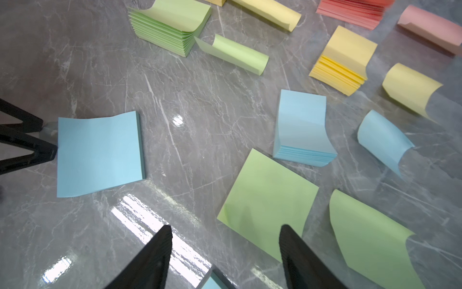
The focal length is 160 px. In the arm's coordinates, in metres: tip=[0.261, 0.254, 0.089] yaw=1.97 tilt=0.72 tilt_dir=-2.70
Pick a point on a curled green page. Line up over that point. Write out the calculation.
Curled green page: at (370, 238)
Where the gripper would land: (229, 216)
Error right in the picture ≈ 0.139 m
Error up in the picture ≈ -0.021 m
Picture right, in the arm's axes = (cos(yaw), sin(yaw)) = (cos(1.97), sin(1.97)) = (-0.389, 0.921)
Picture up, in the arm's axes = (-sin(yaw), cos(yaw)) = (-0.921, -0.389)
Move = error right × picture right + error up × picture up = 0.139 × (-0.389, 0.921) + (-0.021) × (-0.921, -0.389) = (-0.035, 0.136) m
Target = tip + move = (0.261, 0.254) + (-0.035, 0.136) = (0.226, 0.390) m
Distance to move = √((-0.035)² + 0.136²) = 0.140 m
Lined up already (within 0.02 m)? 0.140 ≥ 0.02, so no
